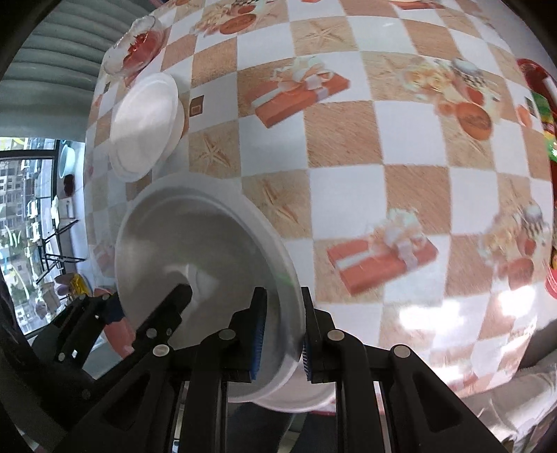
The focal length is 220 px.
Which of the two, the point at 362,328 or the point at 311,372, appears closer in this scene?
the point at 311,372

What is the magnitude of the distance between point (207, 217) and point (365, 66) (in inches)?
7.73

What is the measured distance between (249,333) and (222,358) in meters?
0.02

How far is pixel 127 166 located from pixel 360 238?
28.7 cm

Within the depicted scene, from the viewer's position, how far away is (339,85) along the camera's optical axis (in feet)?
0.53

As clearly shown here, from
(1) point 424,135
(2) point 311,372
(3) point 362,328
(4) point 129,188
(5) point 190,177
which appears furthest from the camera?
(4) point 129,188

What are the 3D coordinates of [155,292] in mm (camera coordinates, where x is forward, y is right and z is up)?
(146, -97, -51)

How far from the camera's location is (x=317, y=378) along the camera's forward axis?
0.202 ft

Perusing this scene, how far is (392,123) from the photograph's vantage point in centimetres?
15.4

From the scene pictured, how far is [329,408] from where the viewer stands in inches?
7.90

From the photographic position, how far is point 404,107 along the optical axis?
14.8cm

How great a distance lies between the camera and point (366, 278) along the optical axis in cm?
17.6

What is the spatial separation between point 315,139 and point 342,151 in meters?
0.03

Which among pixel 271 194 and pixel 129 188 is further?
pixel 129 188

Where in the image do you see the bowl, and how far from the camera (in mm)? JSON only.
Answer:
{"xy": [195, 258], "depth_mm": 155}

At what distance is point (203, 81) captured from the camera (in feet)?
0.66

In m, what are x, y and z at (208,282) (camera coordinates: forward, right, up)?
(0.154, -0.053, -0.042)

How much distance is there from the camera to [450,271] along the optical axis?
0.15 metres
